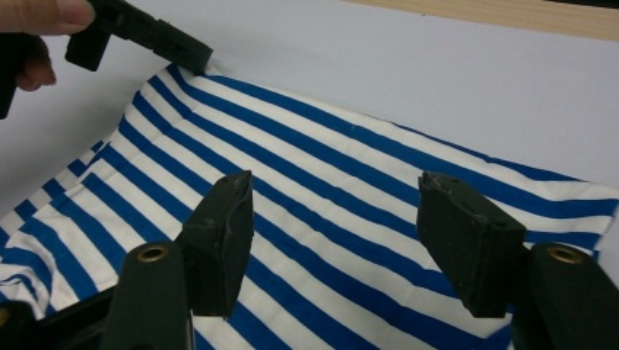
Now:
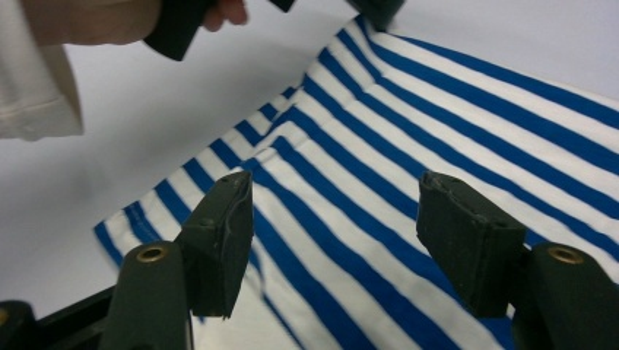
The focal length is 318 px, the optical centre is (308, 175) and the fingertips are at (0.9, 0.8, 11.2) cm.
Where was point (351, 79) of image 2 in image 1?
[160, 117]
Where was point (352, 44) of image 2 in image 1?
[163, 87]
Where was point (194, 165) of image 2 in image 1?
[26, 206]
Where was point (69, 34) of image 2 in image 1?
out of view
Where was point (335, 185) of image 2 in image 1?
[134, 209]
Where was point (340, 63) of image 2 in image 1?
[152, 104]
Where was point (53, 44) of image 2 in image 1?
out of view
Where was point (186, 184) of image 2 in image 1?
[15, 225]
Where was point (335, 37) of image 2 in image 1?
[147, 82]
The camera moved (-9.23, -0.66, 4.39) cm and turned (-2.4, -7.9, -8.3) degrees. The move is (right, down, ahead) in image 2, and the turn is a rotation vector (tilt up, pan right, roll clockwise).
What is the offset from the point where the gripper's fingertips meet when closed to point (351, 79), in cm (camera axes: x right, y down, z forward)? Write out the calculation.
Match in image 1: (160, 117)
Lens distortion: small
Corrected for the turn = (160, 117) rotated by (2.4, 7.9, 8.3) degrees = (219, 90)
Parallax in x = 219 - 351 = -132 px
Pixels from centre = 219 - 308 = -89 px
Depth = (focal length · move right - pixels from centre · move ahead) / parallax = (318 · (-9.23) - (-89) · 4.39) / (-132) = (-2935.14 - (-390.71)) / (-132) = -2544.43 / (-132) = 19.3 cm
Right of the camera = (x - centre x) · depth / focal length = (351 - 308) · 19.3 / 318 = 2.6 cm
Down from the camera = (y - centre y) · depth / focal length = (79 - 175) · 19.3 / 318 = -5.8 cm
From the fingertips = (right, down, depth) - fingertips = (2.6, -5.8, 19.3) - (0.9, 0.8, 11.2) = (1.7, -6.6, 8.1) cm
Between the fingers? no
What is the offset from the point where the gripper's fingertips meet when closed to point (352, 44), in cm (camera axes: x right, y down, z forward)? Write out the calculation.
Match in image 1: (163, 87)
Lens distortion: small
Corrected for the turn = (163, 87) rotated by (2.4, 7.9, 8.3) degrees = (226, 61)
Parallax in x = 226 - 352 = -126 px
Pixels from centre = 226 - 308 = -82 px
Depth = (focal length · move right - pixels from centre · move ahead) / parallax = (318 · (-9.23) - (-82) · 4.39) / (-126) = (-2935.14 - (-359.98)) / (-126) = -2575.16 / (-126) = 20.4 cm
Right of the camera = (x - centre x) · depth / focal length = (352 - 308) · 20.4 / 318 = 2.8 cm
Down from the camera = (y - centre y) · depth / focal length = (44 - 175) · 20.4 / 318 = -8.4 cm
From the fingertips = (right, down, depth) - fingertips = (2.8, -8.4, 20.4) - (0.9, 0.8, 11.2) = (1.9, -9.2, 9.2) cm
Between the fingers? no
